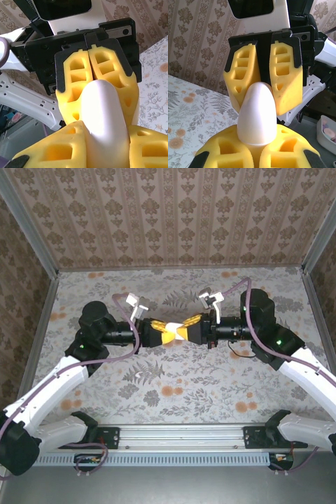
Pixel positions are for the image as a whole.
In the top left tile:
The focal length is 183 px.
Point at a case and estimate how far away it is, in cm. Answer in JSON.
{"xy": [104, 115], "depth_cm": 8.8}
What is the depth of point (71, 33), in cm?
16.0
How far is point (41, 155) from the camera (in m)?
0.068
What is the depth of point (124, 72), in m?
0.127
